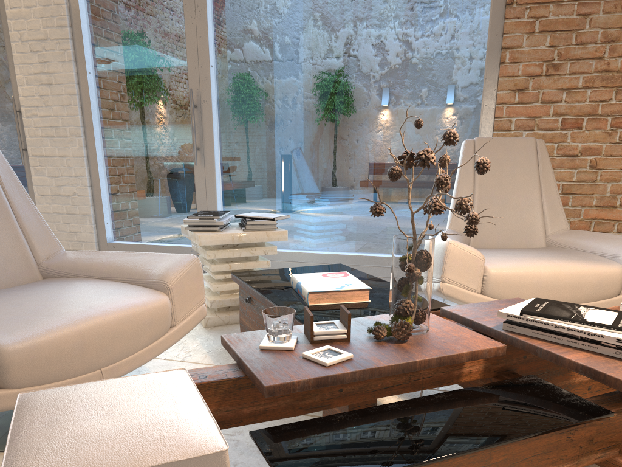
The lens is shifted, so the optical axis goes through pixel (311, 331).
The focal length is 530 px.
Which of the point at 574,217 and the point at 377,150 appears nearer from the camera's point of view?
the point at 574,217

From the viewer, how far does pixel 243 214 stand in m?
3.01

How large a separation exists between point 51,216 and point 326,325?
369cm

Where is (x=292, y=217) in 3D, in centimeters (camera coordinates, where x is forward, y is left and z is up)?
(387, 14, 84)

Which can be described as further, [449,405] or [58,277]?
[58,277]

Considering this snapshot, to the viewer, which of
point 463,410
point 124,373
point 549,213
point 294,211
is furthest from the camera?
point 294,211

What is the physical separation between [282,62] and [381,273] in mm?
1568

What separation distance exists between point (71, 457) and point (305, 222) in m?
3.18

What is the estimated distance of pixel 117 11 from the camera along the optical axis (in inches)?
149

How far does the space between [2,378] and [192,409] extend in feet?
2.34

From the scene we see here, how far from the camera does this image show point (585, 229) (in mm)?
3255

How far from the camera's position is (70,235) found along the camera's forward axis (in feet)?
14.3

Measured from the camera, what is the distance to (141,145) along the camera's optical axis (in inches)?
159

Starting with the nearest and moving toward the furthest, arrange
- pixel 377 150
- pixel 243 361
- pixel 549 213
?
1. pixel 243 361
2. pixel 549 213
3. pixel 377 150

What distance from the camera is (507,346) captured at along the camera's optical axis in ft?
5.43

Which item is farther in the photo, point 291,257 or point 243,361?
point 291,257

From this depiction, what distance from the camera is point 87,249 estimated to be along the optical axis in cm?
435

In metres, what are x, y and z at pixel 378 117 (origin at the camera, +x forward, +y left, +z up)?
(3.50, -0.45, 1.42)

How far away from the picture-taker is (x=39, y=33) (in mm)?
3904

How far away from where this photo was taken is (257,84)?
3.66 metres

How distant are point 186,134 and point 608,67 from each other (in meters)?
2.76

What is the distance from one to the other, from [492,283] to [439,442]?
1420 millimetres

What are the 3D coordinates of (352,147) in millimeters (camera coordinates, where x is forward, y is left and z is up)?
(3603, -279, 1256)
